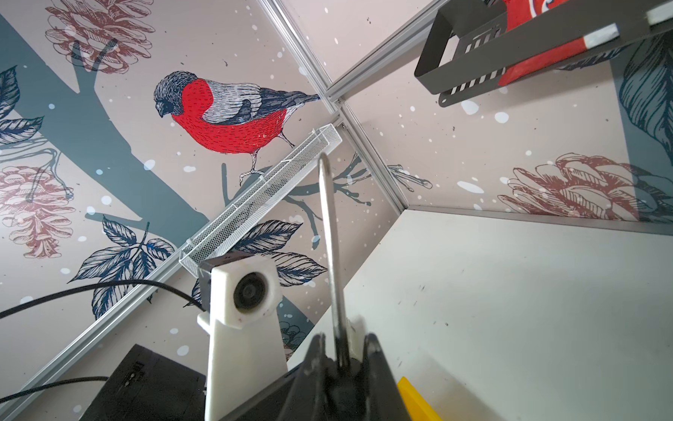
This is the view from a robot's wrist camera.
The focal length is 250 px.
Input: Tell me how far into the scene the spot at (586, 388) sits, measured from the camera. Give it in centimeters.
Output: 30.1cm.
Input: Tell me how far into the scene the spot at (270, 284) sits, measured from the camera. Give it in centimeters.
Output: 16.1cm.
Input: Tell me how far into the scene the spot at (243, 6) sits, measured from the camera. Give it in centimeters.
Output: 63.2cm.
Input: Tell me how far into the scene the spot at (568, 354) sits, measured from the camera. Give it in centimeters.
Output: 33.1cm.
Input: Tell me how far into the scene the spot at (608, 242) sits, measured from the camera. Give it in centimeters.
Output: 38.9cm.
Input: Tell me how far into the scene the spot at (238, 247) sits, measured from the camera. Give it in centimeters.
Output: 66.8cm.
